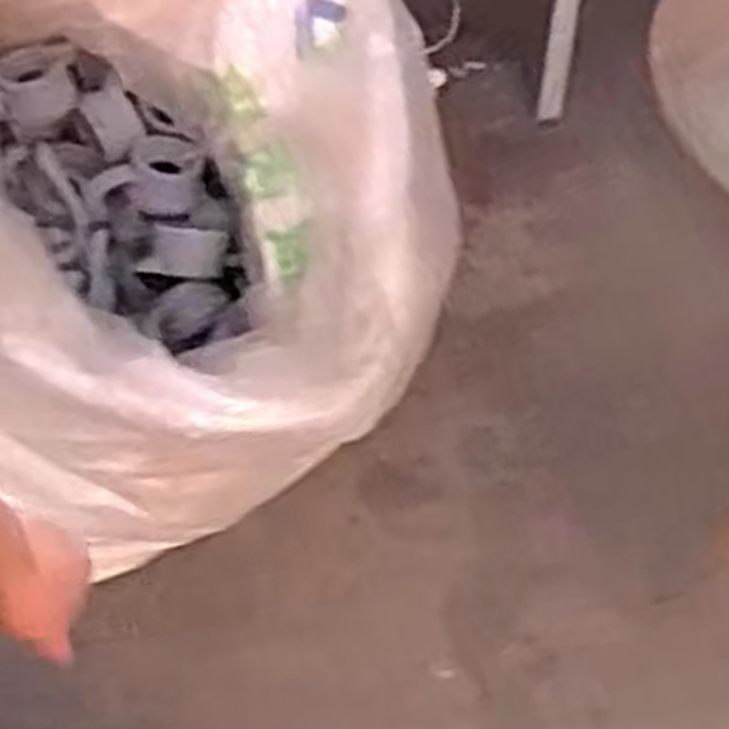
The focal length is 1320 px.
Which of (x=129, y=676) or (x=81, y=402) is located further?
(x=129, y=676)

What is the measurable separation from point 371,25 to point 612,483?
62.9 centimetres

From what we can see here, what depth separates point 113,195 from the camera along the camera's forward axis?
153.8cm

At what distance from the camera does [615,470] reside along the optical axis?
164.7 cm

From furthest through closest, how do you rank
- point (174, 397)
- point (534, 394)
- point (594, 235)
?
1. point (594, 235)
2. point (534, 394)
3. point (174, 397)

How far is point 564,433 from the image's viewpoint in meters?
1.64

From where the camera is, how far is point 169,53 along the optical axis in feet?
5.04

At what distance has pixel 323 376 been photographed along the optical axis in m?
1.15

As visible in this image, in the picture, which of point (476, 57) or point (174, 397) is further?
point (476, 57)

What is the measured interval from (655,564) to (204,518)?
603 millimetres

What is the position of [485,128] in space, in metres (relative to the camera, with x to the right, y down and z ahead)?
(0.175, -0.344, 1.914)

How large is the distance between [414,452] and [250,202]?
371 millimetres

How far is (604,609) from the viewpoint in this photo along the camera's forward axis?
154.9 centimetres

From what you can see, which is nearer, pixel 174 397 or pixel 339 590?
pixel 174 397

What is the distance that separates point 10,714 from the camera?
4.519 feet

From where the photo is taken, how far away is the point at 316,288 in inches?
54.25

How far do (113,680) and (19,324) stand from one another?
510 mm

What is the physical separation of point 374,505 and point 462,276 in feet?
1.08

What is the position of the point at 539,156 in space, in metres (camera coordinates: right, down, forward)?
(0.251, -0.300, 1.899)

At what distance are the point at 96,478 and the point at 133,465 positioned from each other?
43 mm

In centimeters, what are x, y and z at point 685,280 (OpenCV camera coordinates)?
(43.8, -11.7, 183.2)

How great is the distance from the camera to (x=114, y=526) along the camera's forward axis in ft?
4.21

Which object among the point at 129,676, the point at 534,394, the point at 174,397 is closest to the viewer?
the point at 174,397
